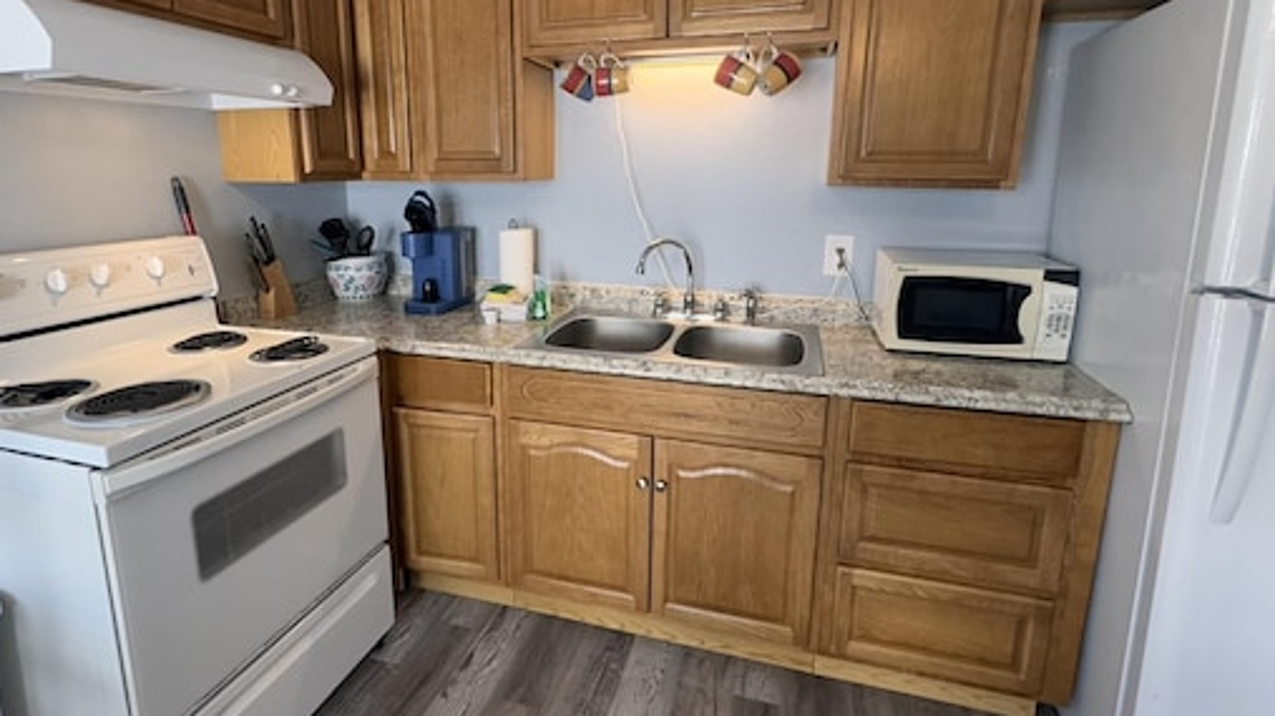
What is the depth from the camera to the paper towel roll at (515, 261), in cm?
236.3
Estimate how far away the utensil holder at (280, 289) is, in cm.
229.9
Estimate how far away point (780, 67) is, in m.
1.903
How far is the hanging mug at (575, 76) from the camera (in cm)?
209.2
